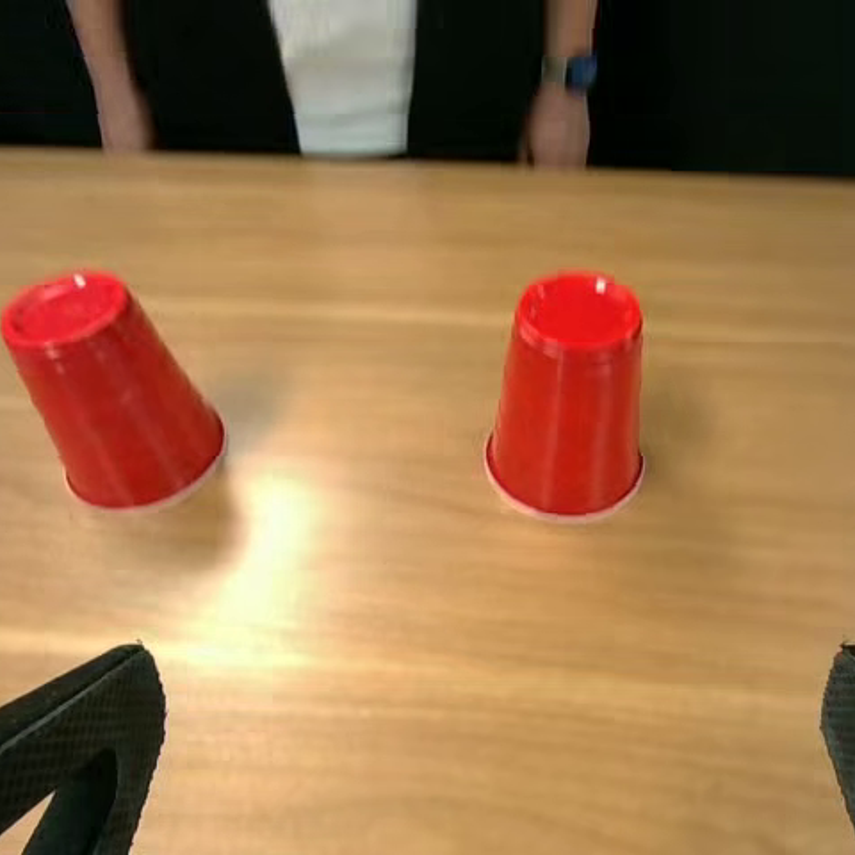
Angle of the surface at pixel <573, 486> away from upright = 10 degrees
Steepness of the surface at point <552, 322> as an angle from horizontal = 0 degrees
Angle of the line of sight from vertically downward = 43 degrees
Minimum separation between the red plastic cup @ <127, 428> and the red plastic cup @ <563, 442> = 16.4 centimeters
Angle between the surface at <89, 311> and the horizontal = 7 degrees
